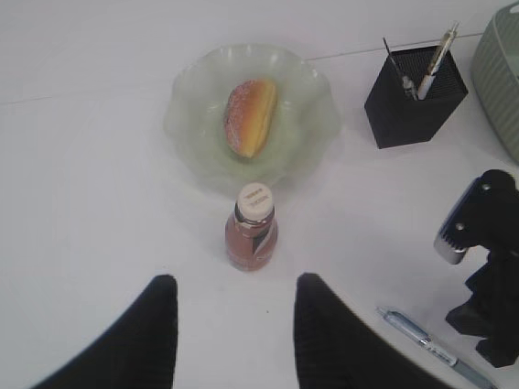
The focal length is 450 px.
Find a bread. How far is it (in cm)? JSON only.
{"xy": [253, 100], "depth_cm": 56.2}
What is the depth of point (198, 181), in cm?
58.4
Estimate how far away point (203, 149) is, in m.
0.589
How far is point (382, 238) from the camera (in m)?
0.550
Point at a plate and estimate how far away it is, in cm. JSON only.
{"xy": [306, 118], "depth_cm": 60.0}
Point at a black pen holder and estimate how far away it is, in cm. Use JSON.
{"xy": [402, 120], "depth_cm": 53.5}
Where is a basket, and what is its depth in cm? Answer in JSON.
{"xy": [497, 57], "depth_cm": 56.7}
